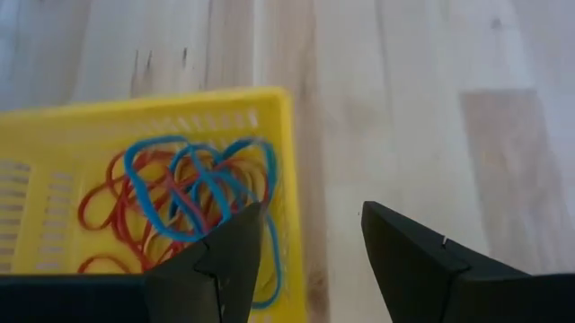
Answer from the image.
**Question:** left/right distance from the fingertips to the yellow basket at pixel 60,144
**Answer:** About 14.0 cm to the left.

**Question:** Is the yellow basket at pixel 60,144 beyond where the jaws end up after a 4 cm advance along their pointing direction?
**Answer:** yes

